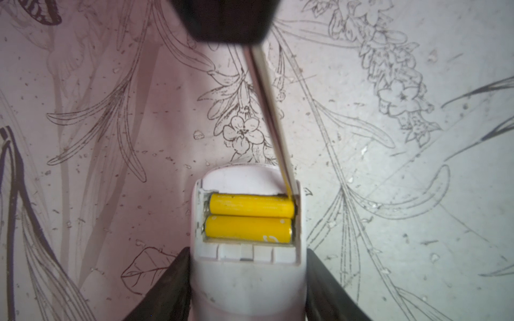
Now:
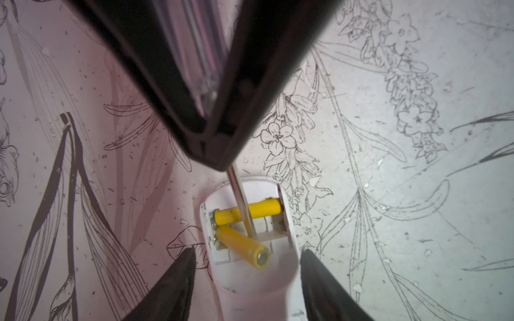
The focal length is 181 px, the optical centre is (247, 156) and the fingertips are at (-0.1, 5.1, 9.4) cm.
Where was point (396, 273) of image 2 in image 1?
[399, 286]
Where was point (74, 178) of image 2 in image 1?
[15, 201]
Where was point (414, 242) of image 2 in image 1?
[415, 245]
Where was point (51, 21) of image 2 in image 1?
out of view
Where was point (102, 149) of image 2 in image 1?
[45, 165]
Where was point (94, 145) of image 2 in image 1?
[36, 161]
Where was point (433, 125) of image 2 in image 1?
[421, 101]
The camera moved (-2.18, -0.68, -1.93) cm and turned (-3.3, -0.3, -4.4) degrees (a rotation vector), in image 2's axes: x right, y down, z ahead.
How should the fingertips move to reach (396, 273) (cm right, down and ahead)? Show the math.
In image 1: (399, 286)
Lens distortion: small
Without the rotation = (399, 286) rotated by (3.3, 0.3, 4.4) degrees = (385, 282)
Disparity in x = 385 - 396 = -11 px
Pixels from centre = 385 - 247 = 138 px
Depth = (focal length · move right - pixels from centre · move ahead) / disparity = (181 · (-2.18) - 138 · (-1.93)) / (-11) = (-394.58 - (-266.34)) / (-11) = -128.24 / (-11) = 11.7 cm
Right of the camera ≈ 9.8 cm
Down from the camera ≈ 7.1 cm
From the fingertips = (right, down, depth) - fingertips = (9.8, 7.1, 11.7) - (-0.1, 5.1, 9.4) = (9.9, 2.0, 2.3) cm
Between the fingers? no
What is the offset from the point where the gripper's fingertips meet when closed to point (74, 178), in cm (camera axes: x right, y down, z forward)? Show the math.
In image 1: (15, 201)
Lens distortion: small
Without the rotation = (15, 201) rotated by (3.3, 0.3, 4.4) degrees = (17, 172)
Disparity in x = 17 - 74 = -57 px
Pixels from centre = 17 - 247 = -230 px
Depth = (focal length · move right - pixels from centre · move ahead) / disparity = (181 · (-2.18) - (-230) · (-1.93)) / (-57) = (-394.58 - 443.9) / (-57) = -838.48 / (-57) = 14.7 cm
Right of the camera ≈ -14.0 cm
Down from the camera ≈ 1.6 cm
From the fingertips = (right, down, depth) - fingertips = (-14.0, 1.6, 14.7) - (-0.1, 5.1, 9.4) = (-13.9, -3.5, 5.3) cm
Between the fingers? no
